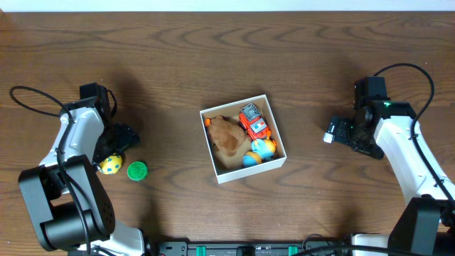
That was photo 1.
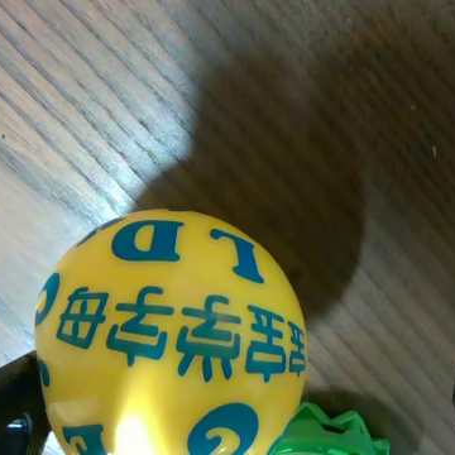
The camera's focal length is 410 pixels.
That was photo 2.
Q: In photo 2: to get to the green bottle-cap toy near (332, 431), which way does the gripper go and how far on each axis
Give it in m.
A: 0.027 metres to the right, 0.048 metres down, 0.021 metres forward.
